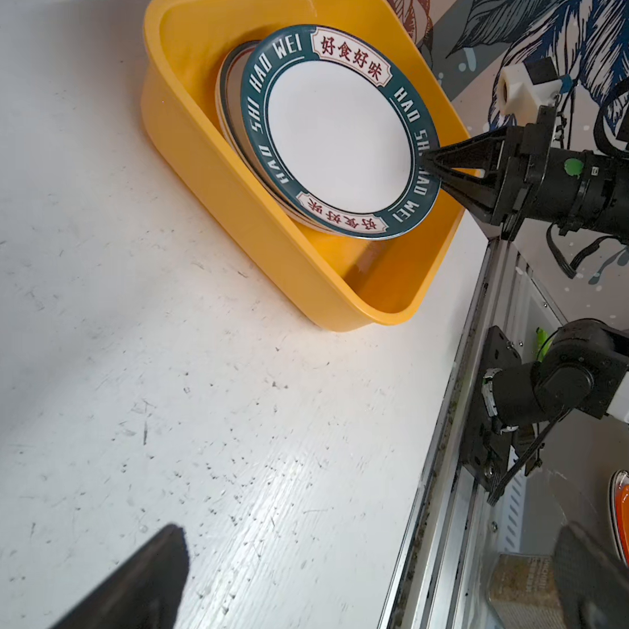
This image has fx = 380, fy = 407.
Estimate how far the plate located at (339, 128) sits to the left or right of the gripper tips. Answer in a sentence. Lining my fingers up with the plate located at (339, 128) takes a sideways move of 0.022 meters left.
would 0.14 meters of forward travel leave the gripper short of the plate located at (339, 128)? yes
